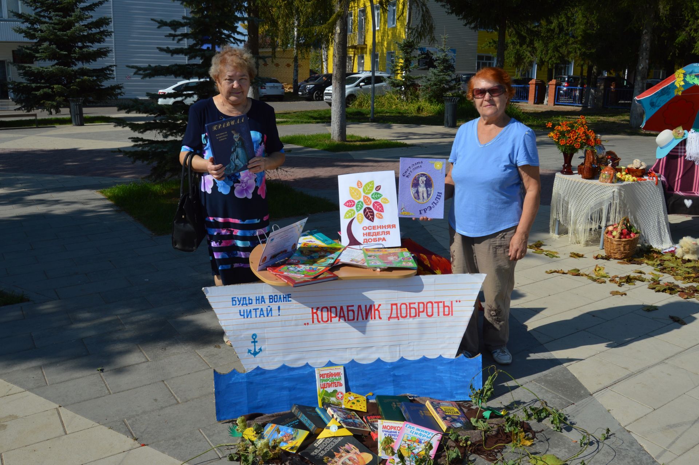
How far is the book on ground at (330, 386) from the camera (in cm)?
342.0
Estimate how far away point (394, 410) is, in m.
3.248
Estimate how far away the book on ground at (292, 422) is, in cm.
315.6
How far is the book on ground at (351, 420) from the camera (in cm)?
313.3
